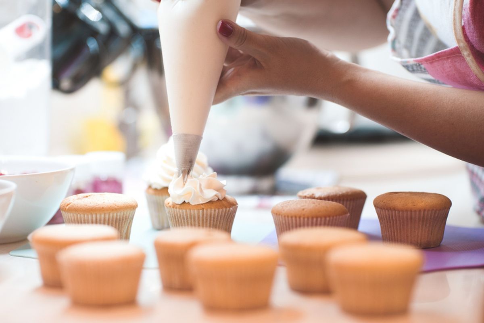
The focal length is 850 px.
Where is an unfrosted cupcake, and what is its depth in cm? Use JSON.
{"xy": [374, 277], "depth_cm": 58.2}
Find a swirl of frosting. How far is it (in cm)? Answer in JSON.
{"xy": [170, 167], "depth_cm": 86.8}
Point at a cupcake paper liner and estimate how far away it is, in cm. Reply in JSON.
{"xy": [372, 291], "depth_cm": 58.6}
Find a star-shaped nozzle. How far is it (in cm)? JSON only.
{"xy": [186, 153], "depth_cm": 74.4}
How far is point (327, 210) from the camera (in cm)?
73.7
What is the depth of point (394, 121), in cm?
76.8
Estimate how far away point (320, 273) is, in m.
0.636
